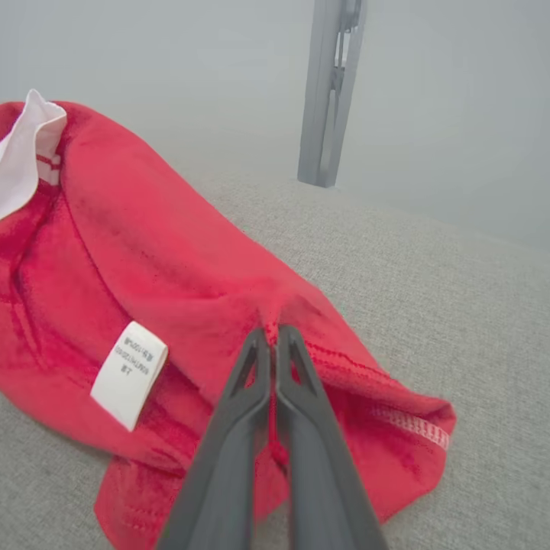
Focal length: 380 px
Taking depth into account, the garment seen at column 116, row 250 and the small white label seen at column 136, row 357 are 0.06m apart.
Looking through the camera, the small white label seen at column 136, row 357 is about 0.13m away.
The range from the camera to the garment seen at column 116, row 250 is 0.17m.
